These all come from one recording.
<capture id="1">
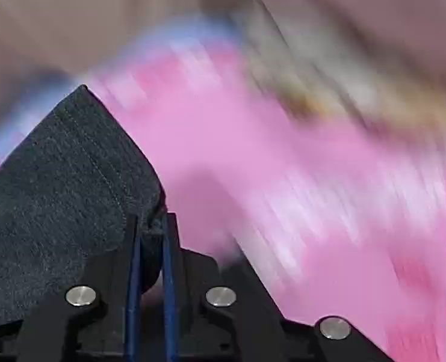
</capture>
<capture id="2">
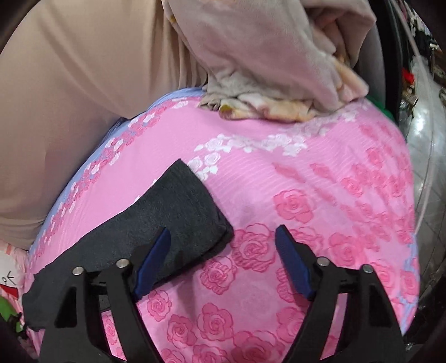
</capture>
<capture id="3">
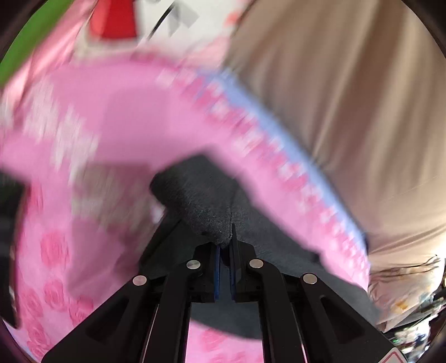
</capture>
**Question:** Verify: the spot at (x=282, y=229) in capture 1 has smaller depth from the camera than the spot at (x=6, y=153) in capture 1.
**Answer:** yes

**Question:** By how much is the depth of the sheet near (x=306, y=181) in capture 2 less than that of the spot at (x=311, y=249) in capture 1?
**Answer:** 3 inches

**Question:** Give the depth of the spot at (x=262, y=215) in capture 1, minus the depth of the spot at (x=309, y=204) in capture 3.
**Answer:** -5 inches

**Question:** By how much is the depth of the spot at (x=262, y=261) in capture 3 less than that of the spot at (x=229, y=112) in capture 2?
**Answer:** 9 inches

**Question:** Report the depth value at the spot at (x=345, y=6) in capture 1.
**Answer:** 11 inches

